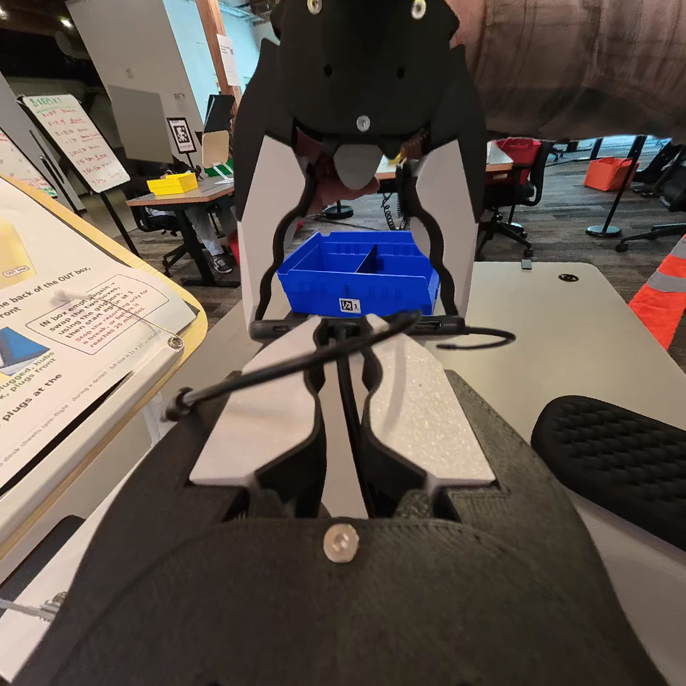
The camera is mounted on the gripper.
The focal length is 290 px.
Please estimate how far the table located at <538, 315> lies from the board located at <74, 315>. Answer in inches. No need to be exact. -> roughly 25 in
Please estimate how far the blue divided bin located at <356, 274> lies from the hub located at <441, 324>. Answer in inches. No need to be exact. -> roughly 14 in
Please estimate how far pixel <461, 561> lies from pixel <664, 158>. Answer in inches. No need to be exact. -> roughly 193 in
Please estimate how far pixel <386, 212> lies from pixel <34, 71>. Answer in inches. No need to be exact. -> roughly 279 in
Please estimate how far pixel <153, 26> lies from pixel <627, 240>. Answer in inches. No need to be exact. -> roughly 293 in
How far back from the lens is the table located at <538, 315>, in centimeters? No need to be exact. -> roughly 51 cm
